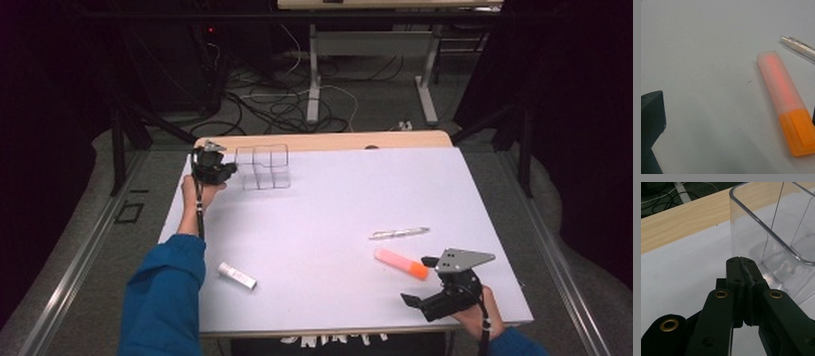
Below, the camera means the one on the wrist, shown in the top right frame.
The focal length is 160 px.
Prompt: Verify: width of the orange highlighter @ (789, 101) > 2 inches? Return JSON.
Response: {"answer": false}

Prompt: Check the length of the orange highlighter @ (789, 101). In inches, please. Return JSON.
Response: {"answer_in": 4.5}

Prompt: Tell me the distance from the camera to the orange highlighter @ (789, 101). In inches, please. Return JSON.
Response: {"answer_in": 5.9}

